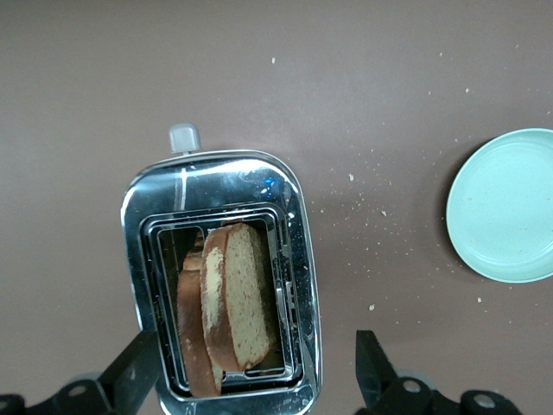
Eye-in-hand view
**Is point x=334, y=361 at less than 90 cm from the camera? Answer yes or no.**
Yes

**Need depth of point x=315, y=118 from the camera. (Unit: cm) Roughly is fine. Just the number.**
43

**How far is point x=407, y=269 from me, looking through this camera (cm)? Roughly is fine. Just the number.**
46

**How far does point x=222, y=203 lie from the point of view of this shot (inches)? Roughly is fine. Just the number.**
10

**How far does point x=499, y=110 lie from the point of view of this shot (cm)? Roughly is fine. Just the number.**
42

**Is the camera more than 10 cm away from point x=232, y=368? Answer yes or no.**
Yes

